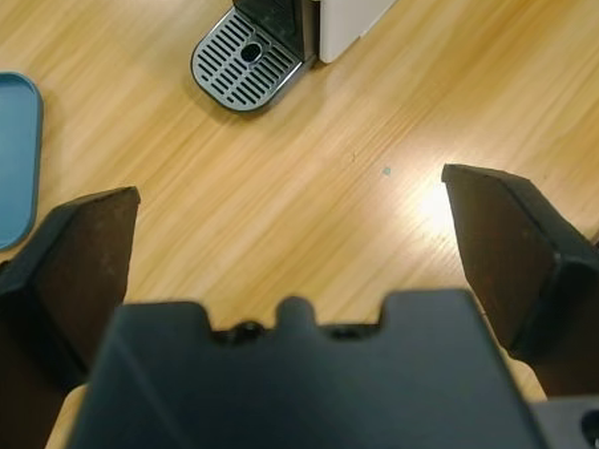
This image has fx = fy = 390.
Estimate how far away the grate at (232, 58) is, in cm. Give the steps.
Real size ≈ 8.3 cm
Opposite edges: (206, 36), (276, 94)
Apparent size = √((276 - 206)² + (94 - 36)²) = 91 px
Distance from the camera = focal length · real size / apparent size = 390 · 8.3 / 91 = 35.6 cm
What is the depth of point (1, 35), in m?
0.391
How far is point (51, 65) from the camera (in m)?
0.383
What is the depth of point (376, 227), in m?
0.345
